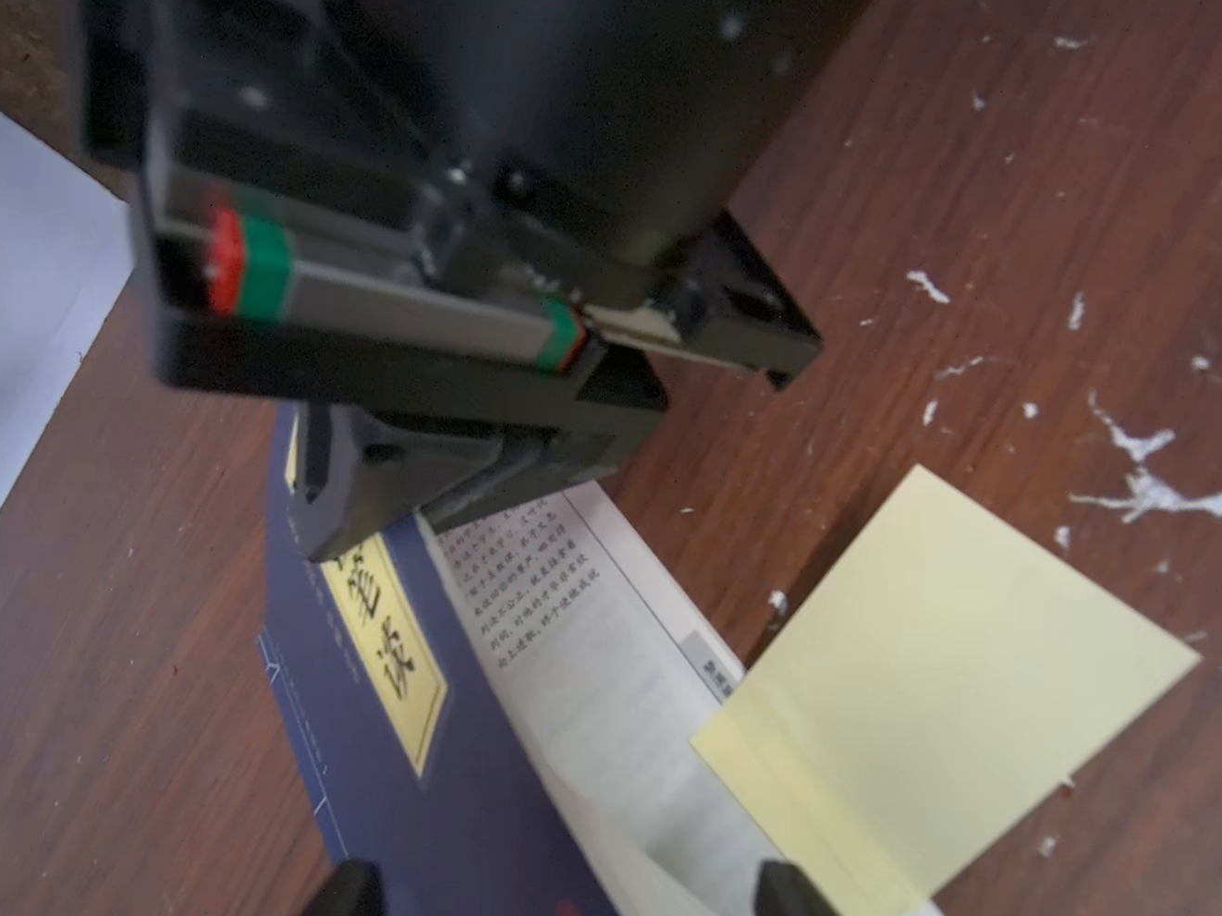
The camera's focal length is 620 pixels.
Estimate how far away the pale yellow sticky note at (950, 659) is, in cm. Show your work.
Physical size ~ 8.1 cm
Opposite edges: (763, 829), (1060, 560)
Size in the image = sqrt((1060 - 763)**2 + (829 - 560)**2) = 401 px
Distance from the camera = focal length * physical size / size in the image = 620 * 8.1 / 401 = 12.5 cm
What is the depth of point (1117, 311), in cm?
13.3
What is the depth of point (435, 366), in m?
0.077
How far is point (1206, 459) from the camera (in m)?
0.120
